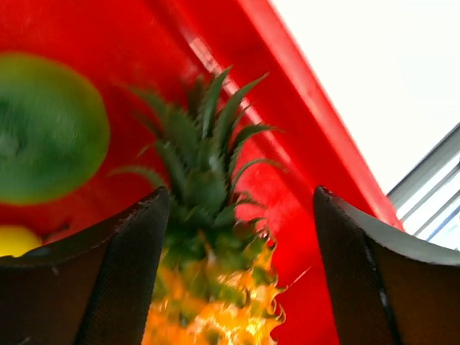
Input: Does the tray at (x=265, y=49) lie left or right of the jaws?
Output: Right
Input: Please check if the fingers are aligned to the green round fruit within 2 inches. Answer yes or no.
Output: No
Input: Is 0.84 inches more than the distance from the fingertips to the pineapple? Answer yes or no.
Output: No
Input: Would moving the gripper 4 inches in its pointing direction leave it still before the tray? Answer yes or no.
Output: No
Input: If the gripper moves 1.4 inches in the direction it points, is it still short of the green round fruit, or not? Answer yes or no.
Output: No
